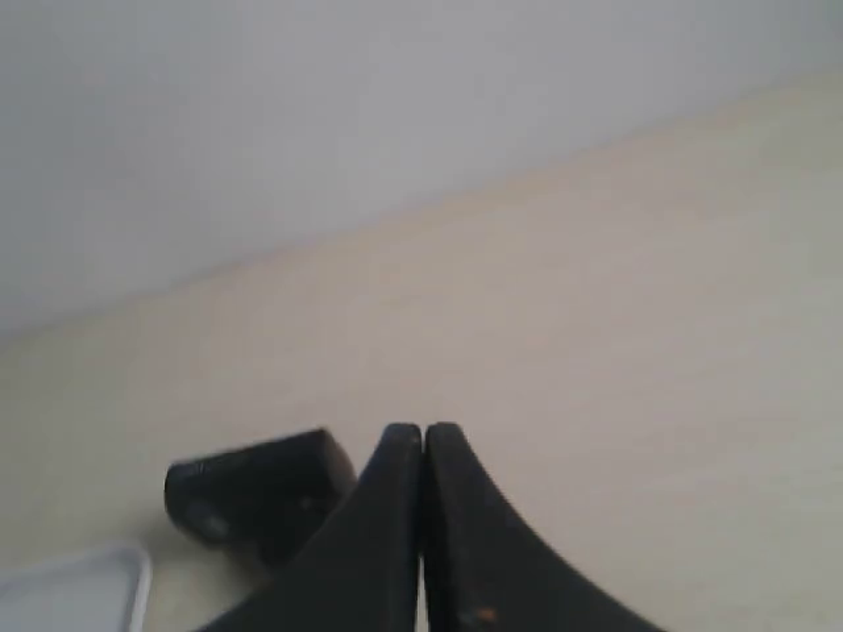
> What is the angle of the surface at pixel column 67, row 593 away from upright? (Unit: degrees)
90 degrees
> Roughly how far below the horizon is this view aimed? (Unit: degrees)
40 degrees
